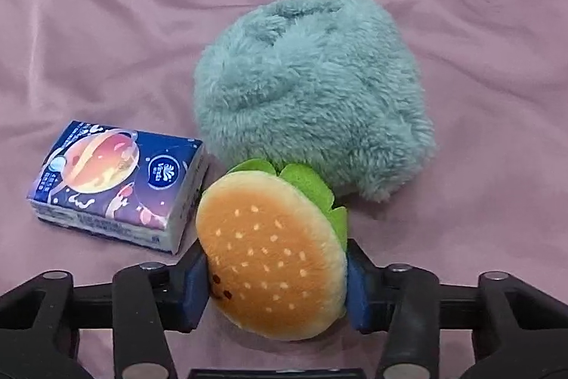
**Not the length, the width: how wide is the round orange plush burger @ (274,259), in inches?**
1.5 in.

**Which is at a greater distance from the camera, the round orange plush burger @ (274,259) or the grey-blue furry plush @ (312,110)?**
The grey-blue furry plush.

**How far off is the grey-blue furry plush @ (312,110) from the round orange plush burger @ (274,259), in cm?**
4.7 cm.

